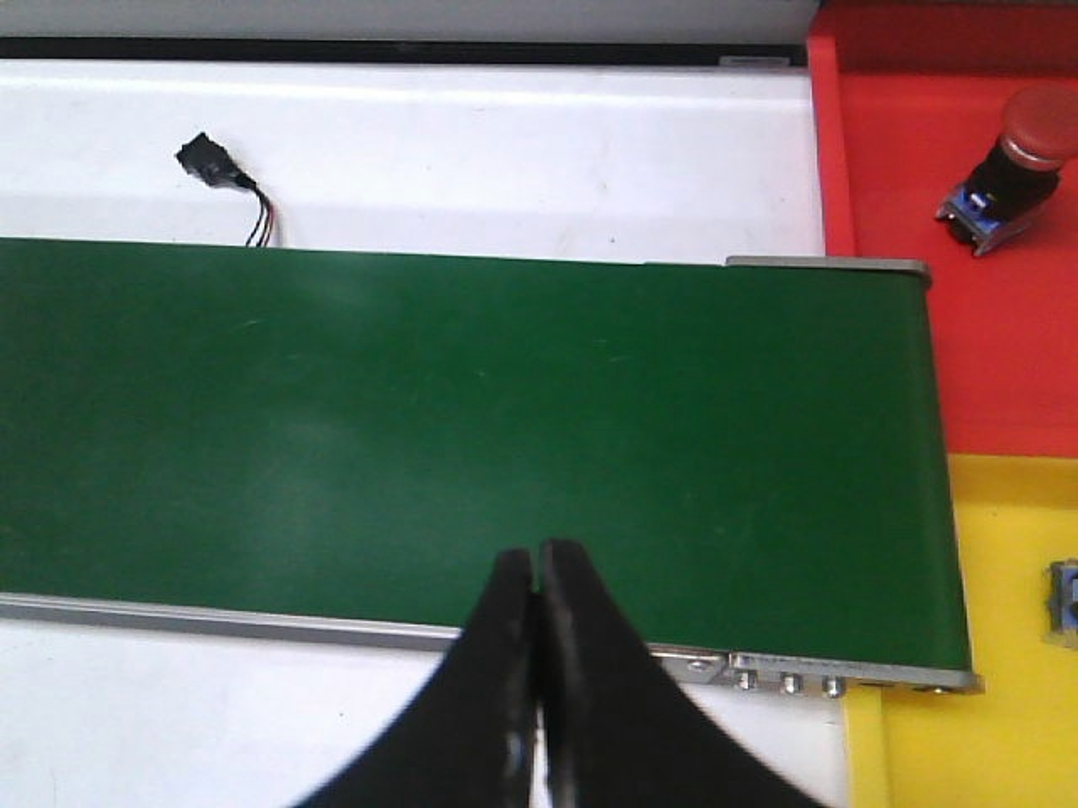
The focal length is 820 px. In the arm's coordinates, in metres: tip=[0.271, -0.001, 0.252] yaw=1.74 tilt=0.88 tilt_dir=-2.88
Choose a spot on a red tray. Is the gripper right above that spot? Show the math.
Red tray: at (915, 83)
Spot straight below the gripper: (606, 742)
Gap right in the image ≈ 0.183 m
Gap up in the image ≈ 0.322 m
Image right, in the arm's axes = (cos(yaw), sin(yaw)) = (cos(1.74), sin(1.74)) = (-0.168, 0.986)
Image up, in the arm's axes = (-sin(yaw), cos(yaw)) = (-0.986, -0.168)
Move = gap right * image right + gap up * image up = 0.183 * (-0.168, 0.986) + 0.322 * (-0.986, -0.168) = (-0.348, 0.126) m
Goal = tip + move = (0.271, -0.001) + (-0.348, 0.126) = (-0.077, 0.125) m
Distance to move = sqrt((-0.348)^2 + 0.126^2) = 0.370 m
Lined up (within 0.02 m)? 0.370 >= 0.02, so no
